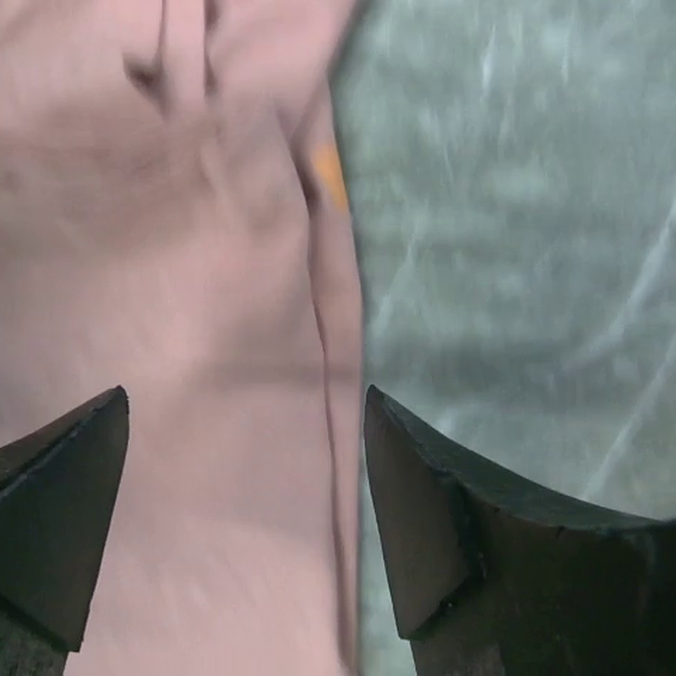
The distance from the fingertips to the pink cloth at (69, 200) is 12 centimeters.
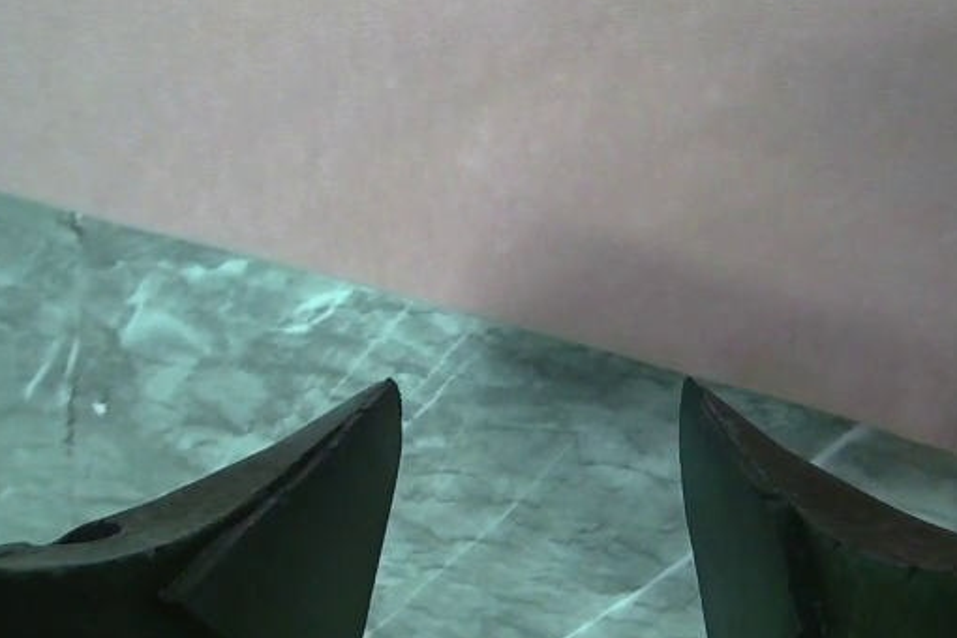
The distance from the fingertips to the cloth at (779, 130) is 7 centimeters.
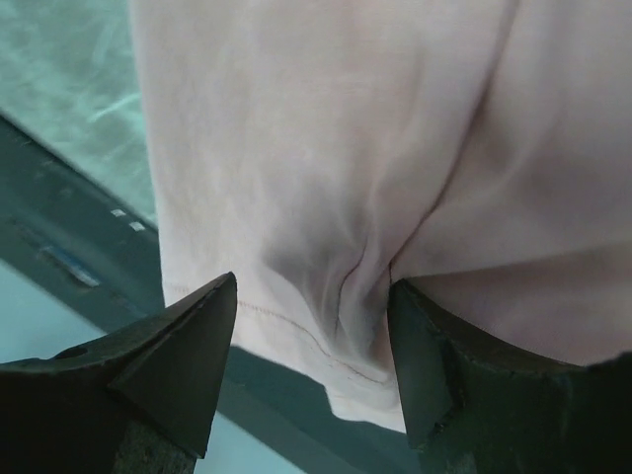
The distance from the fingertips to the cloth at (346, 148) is 5 centimeters.
